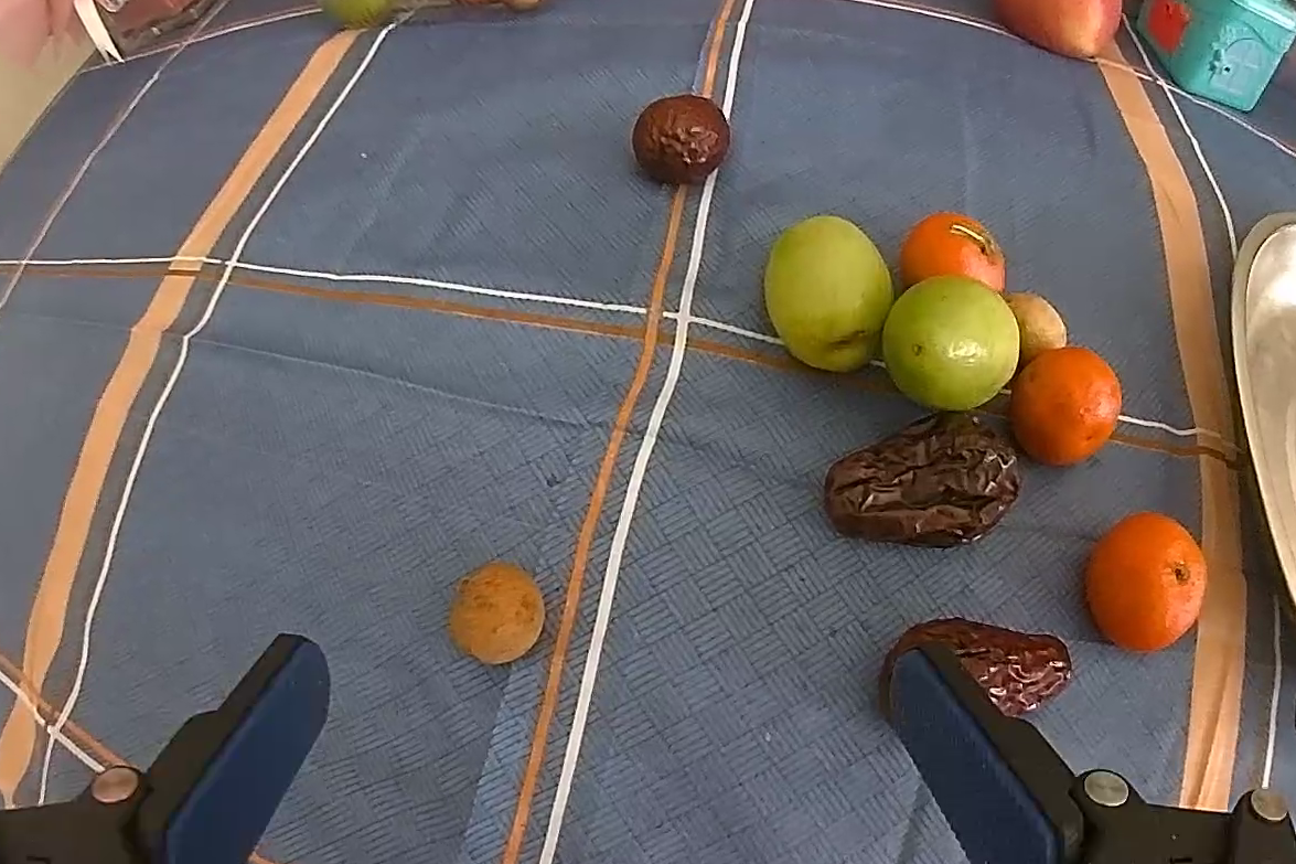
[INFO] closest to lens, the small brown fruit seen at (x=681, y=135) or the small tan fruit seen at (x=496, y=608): small tan fruit
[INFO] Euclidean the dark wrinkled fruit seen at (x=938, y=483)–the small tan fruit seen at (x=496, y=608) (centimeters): 12
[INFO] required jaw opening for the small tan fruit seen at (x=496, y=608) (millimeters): 24
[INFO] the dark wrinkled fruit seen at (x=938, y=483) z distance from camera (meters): 0.15
